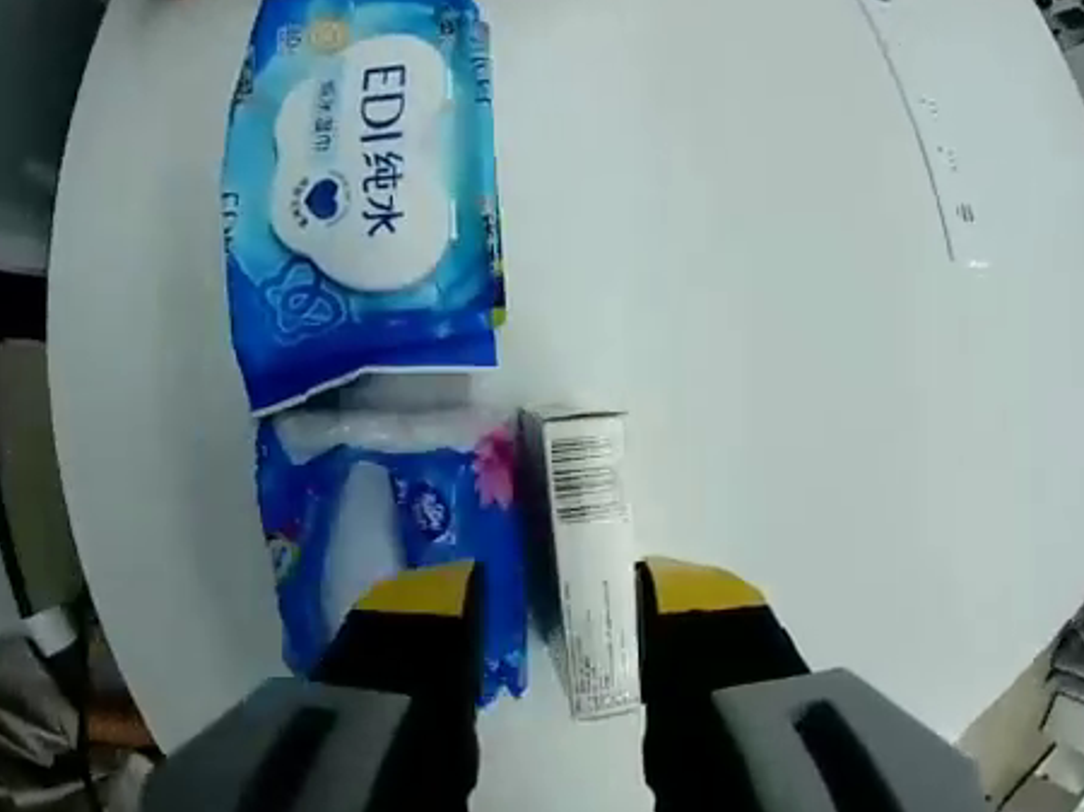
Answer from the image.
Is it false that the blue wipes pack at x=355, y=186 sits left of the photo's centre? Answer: no
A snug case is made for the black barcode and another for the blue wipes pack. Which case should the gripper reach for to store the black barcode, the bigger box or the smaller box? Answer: the smaller box
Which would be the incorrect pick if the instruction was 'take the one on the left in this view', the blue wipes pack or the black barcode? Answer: the black barcode
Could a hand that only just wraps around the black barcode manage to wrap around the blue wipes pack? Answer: no
